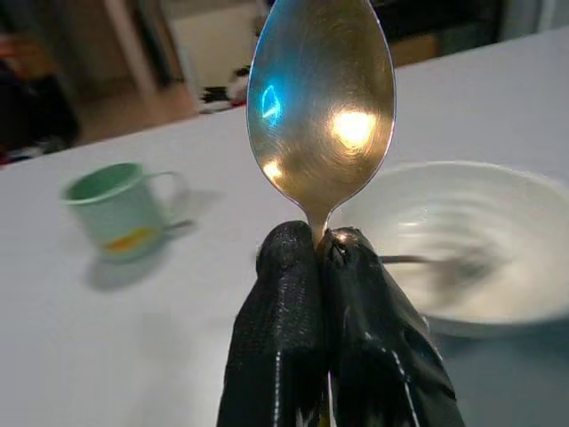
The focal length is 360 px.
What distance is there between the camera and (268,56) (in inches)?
4.25

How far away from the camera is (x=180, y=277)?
347mm

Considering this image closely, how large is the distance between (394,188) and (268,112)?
0.697ft

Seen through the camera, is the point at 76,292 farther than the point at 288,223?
Yes

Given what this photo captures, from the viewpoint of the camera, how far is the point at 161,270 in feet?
1.180

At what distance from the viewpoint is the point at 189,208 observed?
443mm

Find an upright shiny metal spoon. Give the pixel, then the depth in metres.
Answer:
(320, 106), 0.108 metres

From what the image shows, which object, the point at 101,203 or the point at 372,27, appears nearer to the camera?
the point at 372,27

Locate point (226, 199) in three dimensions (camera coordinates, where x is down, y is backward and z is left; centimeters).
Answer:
(-1.8, -44.5, 7.5)

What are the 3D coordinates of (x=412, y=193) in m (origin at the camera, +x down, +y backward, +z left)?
(-0.017, -0.300, -0.103)

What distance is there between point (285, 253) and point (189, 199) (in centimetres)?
39.7

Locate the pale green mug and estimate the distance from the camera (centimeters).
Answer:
(115,211), 33.6 centimeters

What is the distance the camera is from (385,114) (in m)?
0.107

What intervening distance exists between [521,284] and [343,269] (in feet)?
0.706

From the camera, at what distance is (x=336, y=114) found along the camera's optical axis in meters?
0.108

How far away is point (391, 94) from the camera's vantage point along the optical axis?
10.6 cm

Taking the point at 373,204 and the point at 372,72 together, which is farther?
the point at 373,204

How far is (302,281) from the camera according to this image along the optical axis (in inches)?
2.85

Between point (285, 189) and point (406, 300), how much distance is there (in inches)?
2.10
